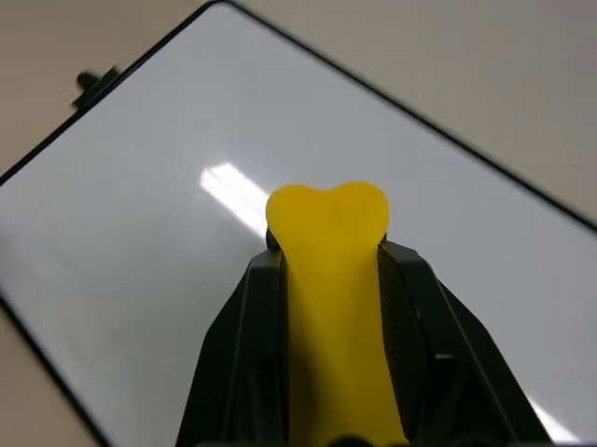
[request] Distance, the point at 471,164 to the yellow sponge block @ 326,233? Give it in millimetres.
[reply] 108 mm
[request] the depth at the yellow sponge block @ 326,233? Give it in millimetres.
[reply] 97 mm
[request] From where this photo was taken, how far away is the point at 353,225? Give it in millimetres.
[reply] 98 mm
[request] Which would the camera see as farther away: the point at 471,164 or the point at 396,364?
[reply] The point at 471,164
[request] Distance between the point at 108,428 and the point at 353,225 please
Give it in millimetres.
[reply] 121 mm
